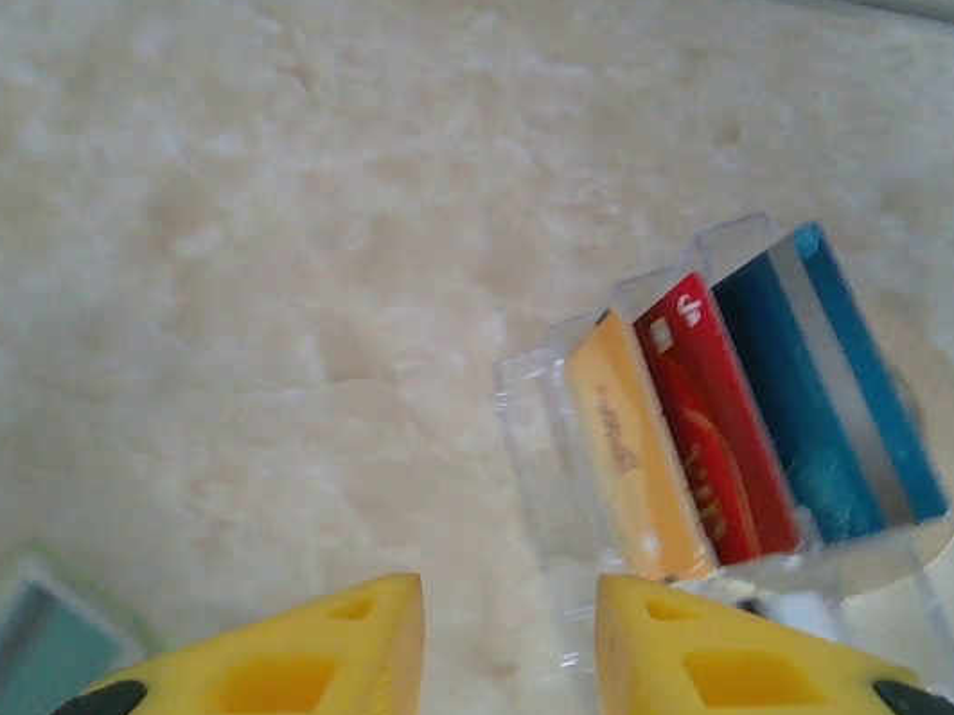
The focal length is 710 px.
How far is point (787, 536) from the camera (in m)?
0.19
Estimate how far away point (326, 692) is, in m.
0.06
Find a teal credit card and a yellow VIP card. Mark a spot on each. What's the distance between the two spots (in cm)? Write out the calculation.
Teal credit card: at (848, 442), depth: about 19.1 cm
Yellow VIP card: at (653, 514), depth: about 22.9 cm
Difference in the image plane: about 5.4 cm
Depth difference = 22.9 - 19.1 = 3.8 cm
Total distance = sqrt(difference in the image plane^2 + depth difference^2) = sqrt(5.4^2 + 3.8^2) = 6.6 cm
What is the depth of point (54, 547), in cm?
31.0
